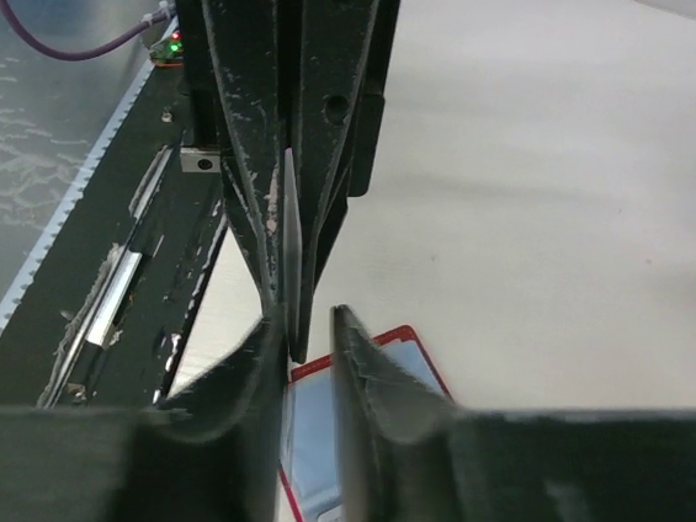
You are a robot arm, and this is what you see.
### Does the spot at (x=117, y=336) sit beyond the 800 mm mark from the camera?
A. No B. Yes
A. No

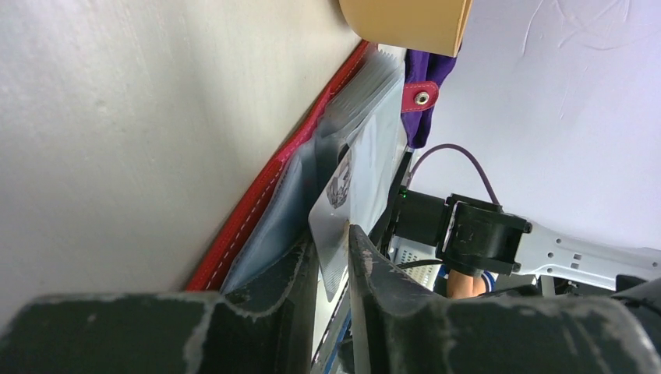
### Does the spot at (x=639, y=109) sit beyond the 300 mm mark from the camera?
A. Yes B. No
A. Yes

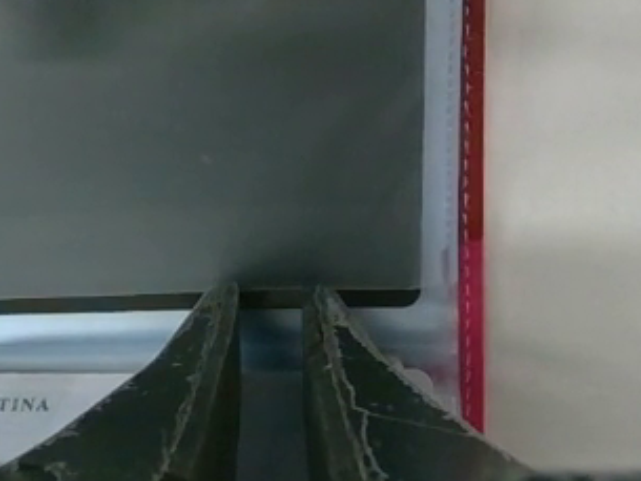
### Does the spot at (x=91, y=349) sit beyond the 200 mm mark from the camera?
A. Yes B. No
B. No

